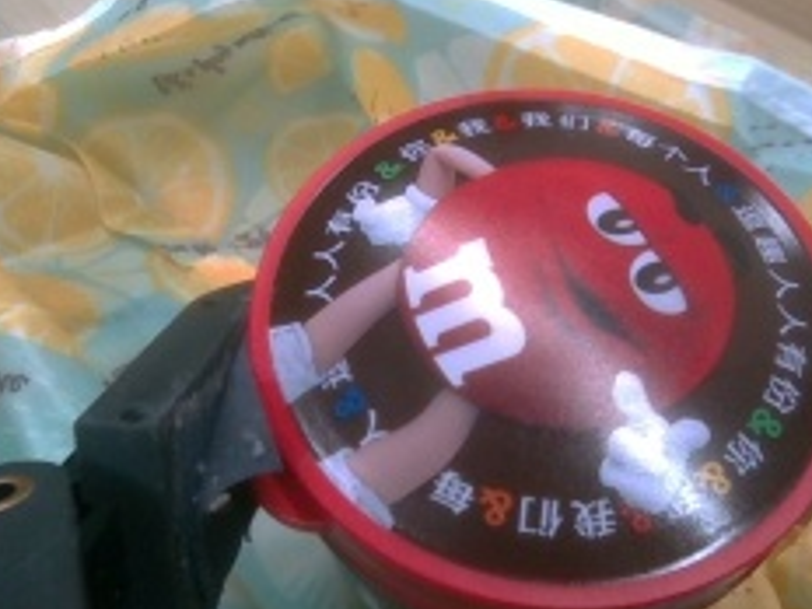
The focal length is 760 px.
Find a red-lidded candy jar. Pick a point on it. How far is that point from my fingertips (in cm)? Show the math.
Where the fingertips would meet: pixel (524, 317), depth ≈ 11.2 cm
Red-lidded candy jar: pixel (551, 355), depth ≈ 7.5 cm
Ahead = object depth - fingertip depth = 7.5 - 11.2 = -3.7 cm
Right of the fingertips ≈ 0.0 cm
Down from the fingertips ≈ 0.2 cm
Straight-line distance = √(ahead² + right² + down²) = √((-3.7)² + 0.0² + 0.2²) = 3.7 cm
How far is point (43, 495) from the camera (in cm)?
6.2
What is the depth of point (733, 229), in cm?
8.3
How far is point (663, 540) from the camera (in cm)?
6.7
